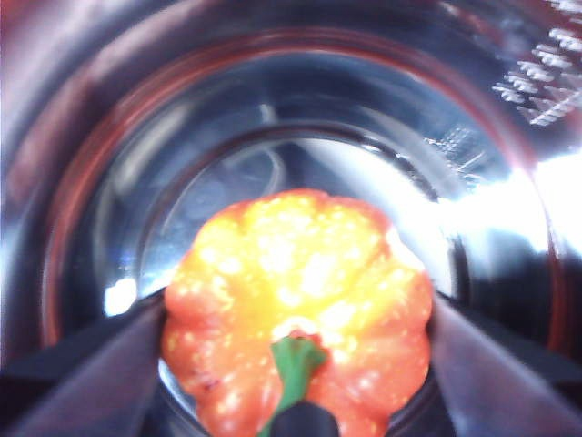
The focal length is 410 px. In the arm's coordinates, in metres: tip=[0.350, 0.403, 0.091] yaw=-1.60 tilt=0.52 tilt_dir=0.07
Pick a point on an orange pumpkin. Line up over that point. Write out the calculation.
Orange pumpkin: pixel (301, 264)
Going straight down, the gripper lands at: (297, 296)
Error right in the image ≈ 0.002 m
Error up in the image ≈ 0.010 m
Image right, in the arm's axes = (cos(yaw), sin(yaw)) = (cos(-1.60), sin(-1.60)) = (-0.029, -1.000)
Image up, in the arm's axes = (-sin(yaw), cos(yaw)) = (1.000, -0.029)
Move = error right × image right + error up × image up = 0.002 × (-0.029, -1.000) + 0.010 × (1.000, -0.029) = (0.010, -0.002) m
New position = tip + move = (0.350, 0.403) + (0.010, -0.002) = (0.360, 0.401) m
Length of the move = √(0.010² + (-0.002)²) = 0.010 m
Already lined up (within 0.02 m)? 0.010 < 0.02, so yes
